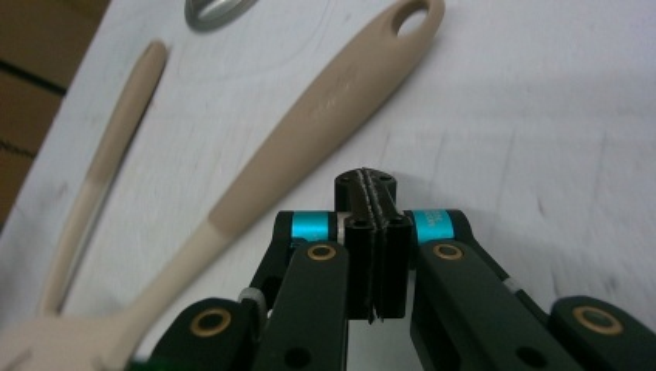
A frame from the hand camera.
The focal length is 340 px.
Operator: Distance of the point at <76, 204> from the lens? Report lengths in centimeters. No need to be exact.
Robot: roughly 24 centimeters
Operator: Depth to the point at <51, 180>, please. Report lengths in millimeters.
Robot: roughly 366 millimeters
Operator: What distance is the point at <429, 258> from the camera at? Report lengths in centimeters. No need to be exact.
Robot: roughly 7 centimeters
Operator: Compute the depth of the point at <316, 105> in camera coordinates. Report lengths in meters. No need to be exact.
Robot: roughly 0.12 meters
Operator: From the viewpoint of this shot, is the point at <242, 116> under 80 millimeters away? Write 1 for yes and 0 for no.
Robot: 0
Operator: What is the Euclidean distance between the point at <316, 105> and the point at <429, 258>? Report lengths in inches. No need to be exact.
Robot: roughly 3 inches
